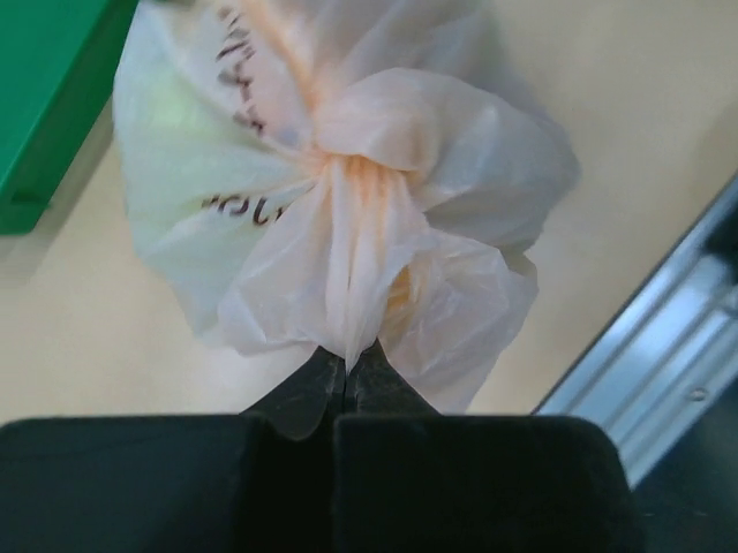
### Between the knot seen at (346, 166) and the metal rail seen at (659, 357), how far is it? Roughly is fine. Answer in a sentence.
The distance of the metal rail seen at (659, 357) from the knot seen at (346, 166) is about 27 centimeters.

### Say which is nearer to the lens: the metal rail seen at (659, 357) or the knot seen at (346, 166). Answer in a sentence.
Of the metal rail seen at (659, 357) and the knot seen at (346, 166), nearest the camera position is the knot.

### From where the camera is, is the spot at pixel (664, 171) the more distant one compared to the spot at pixel (189, 130)? (Y/N)
Y

### Give the depth of the spot at pixel (683, 459) relative to the camera. Roughly is fine. Answer in a sentence.
The distance from the camera to the spot at pixel (683, 459) is 31 centimeters.

### I'd like to know the distance between the spot at pixel (664, 171) and the spot at pixel (189, 130). Roughly is fine. Reply in plain English.
Straight-line distance, the spot at pixel (664, 171) to the spot at pixel (189, 130): 29 centimeters.

### nearer the camera? the spot at pixel (685, 46) or the spot at pixel (382, 366)
Answer in a sentence.
Of the spot at pixel (685, 46) and the spot at pixel (382, 366), the lower depth value goes to the spot at pixel (382, 366).

